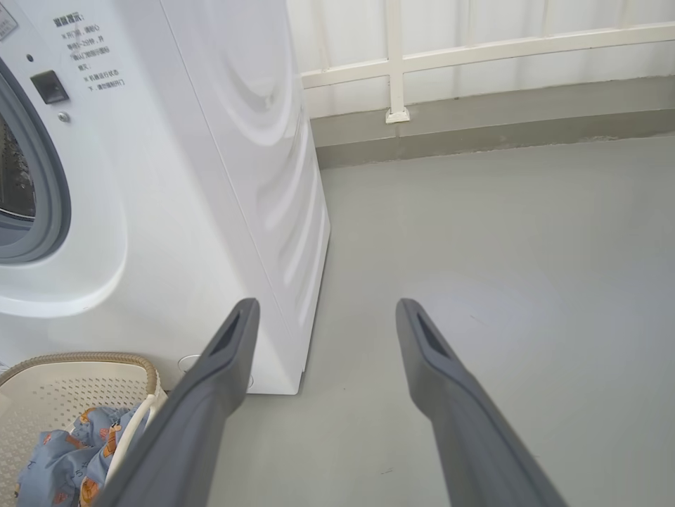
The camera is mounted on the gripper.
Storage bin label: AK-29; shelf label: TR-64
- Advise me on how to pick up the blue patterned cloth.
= Pinch a loose fold of the cloth gently and lift it slowly so it doesn't snag on the basket.
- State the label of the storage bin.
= The storage bin's label is AK-29.
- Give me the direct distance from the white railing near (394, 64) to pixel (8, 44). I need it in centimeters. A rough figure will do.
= 92
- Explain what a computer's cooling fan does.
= A cooling fan moves air through the computer to carry heat away from its parts.
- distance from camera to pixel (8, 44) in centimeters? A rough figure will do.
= 22
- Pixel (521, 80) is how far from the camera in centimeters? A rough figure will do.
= 110
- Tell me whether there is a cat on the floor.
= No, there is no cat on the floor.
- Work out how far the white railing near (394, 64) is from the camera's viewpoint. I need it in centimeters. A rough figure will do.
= 96
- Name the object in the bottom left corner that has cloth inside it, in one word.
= Basket
